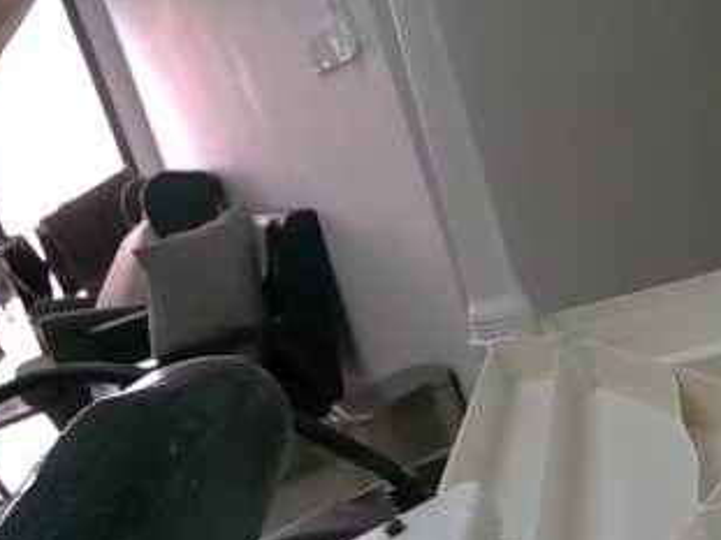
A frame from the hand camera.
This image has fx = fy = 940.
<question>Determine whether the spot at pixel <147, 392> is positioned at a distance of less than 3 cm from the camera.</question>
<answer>no</answer>
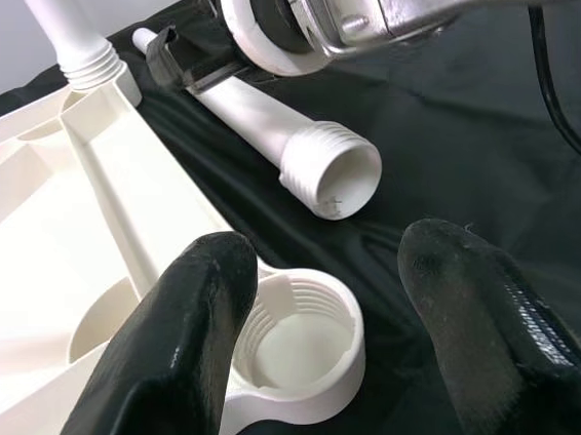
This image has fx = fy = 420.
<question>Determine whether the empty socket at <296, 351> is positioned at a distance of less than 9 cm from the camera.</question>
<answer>no</answer>
